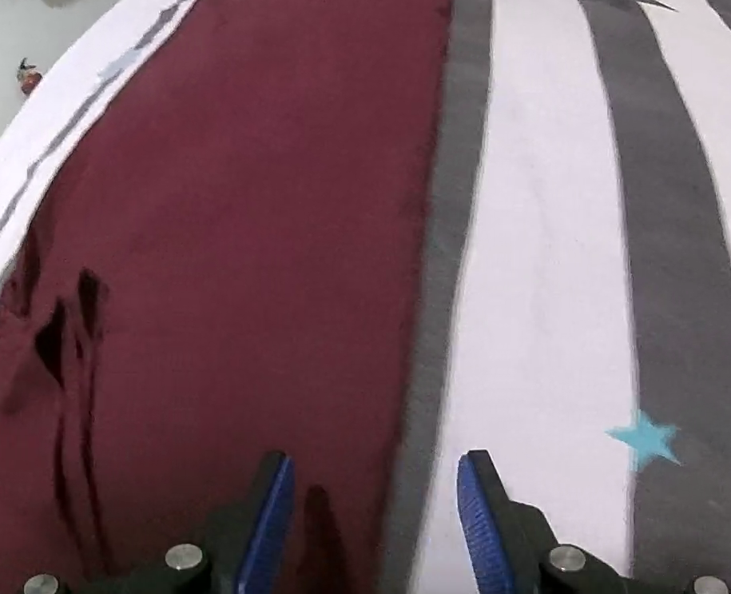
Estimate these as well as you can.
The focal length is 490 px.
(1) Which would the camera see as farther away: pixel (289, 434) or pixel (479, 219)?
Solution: Pixel (479, 219).
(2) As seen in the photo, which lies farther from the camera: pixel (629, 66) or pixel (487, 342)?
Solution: Pixel (629, 66).
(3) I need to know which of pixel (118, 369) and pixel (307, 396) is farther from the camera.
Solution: Pixel (118, 369).
